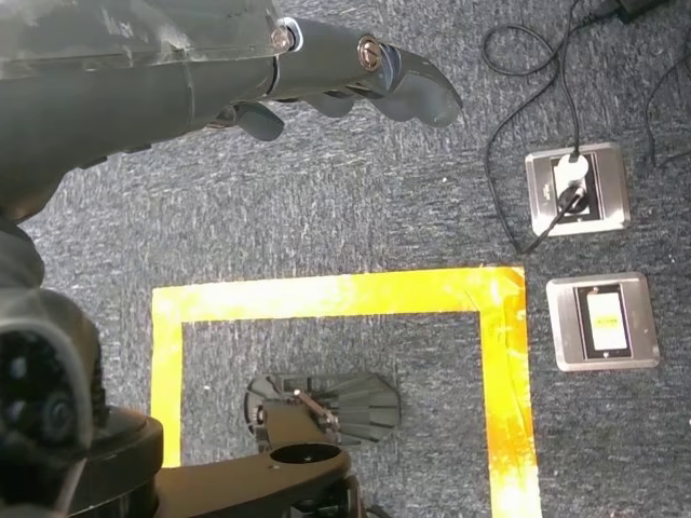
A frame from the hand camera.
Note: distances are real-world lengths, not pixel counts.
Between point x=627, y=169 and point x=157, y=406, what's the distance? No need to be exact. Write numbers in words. eight hundred twenty-one millimetres
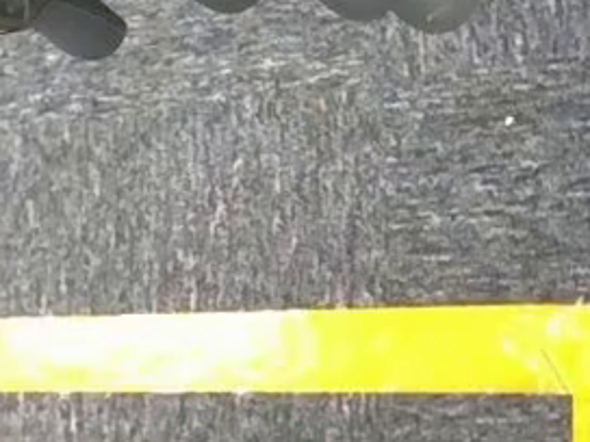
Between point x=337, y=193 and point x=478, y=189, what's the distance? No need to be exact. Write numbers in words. one hundred four millimetres
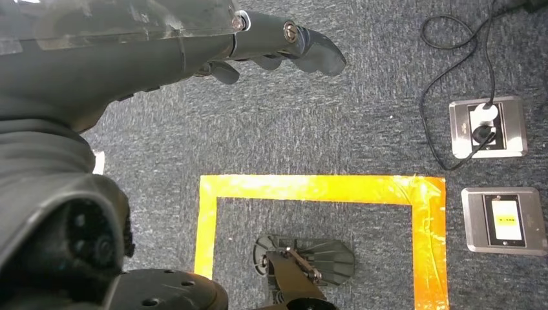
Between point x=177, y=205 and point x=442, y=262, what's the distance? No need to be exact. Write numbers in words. seven hundred millimetres
